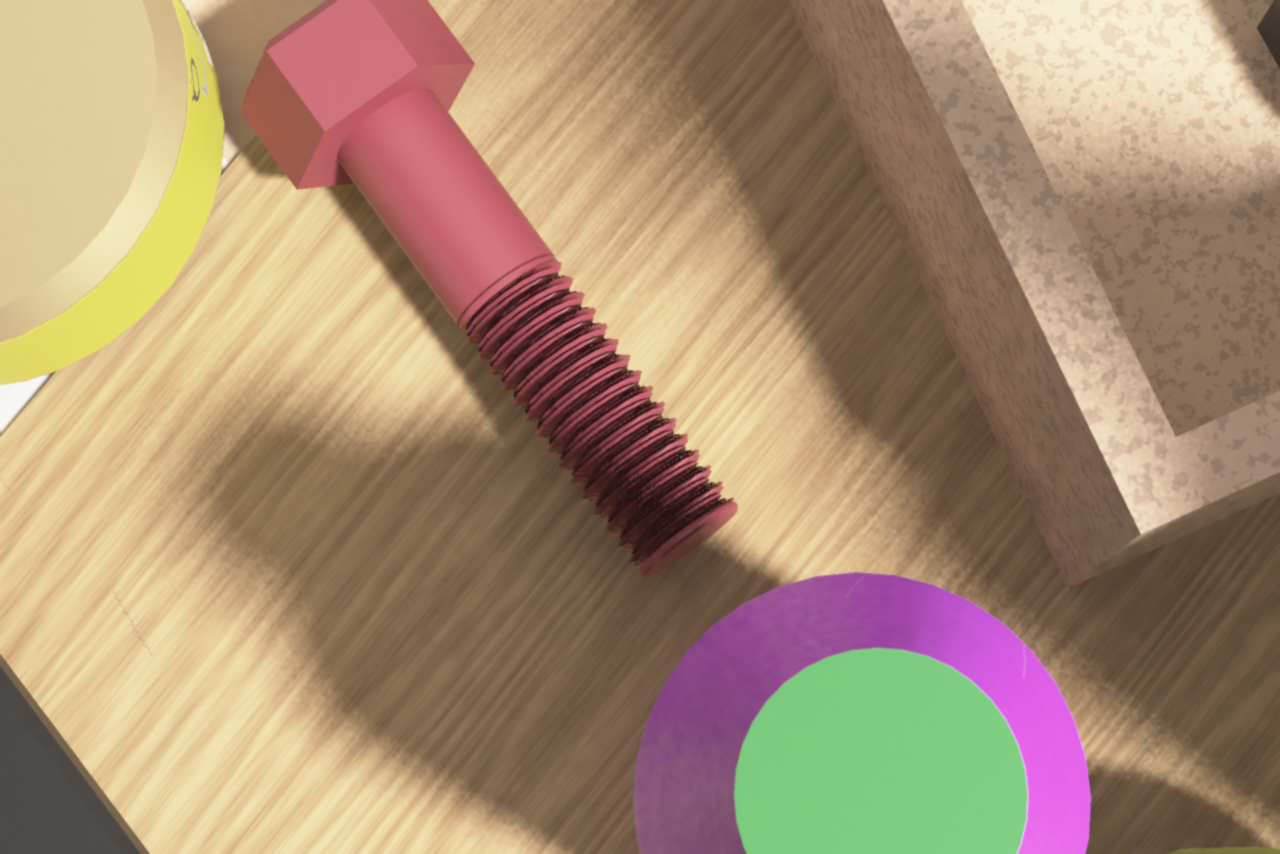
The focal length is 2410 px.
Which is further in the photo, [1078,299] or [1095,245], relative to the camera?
[1095,245]

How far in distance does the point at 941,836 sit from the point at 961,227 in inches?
4.99

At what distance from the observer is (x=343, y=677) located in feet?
1.302

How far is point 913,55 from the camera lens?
1.090 ft

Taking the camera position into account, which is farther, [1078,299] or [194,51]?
[194,51]

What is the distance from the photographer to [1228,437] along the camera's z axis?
0.322 m

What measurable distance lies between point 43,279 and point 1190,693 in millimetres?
194

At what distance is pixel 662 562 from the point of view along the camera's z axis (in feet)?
1.245

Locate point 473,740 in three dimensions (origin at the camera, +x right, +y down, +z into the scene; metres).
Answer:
(-0.027, 0.051, 0.394)

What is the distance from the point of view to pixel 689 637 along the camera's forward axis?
0.396m

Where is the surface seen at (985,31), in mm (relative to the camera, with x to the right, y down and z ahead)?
(58, -67, 407)

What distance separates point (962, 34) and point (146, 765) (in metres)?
0.179

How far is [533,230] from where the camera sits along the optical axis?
1.274 ft

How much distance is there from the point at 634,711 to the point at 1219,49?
0.486ft

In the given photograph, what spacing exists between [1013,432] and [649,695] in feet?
0.240

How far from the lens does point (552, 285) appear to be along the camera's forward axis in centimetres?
38.5

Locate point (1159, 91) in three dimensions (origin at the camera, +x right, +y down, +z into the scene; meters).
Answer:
(0.087, -0.056, 0.404)

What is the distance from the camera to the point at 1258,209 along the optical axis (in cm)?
40.0

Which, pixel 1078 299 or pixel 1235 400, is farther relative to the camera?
pixel 1235 400

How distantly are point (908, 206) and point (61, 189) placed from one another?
13.4cm

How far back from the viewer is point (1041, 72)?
0.405 meters
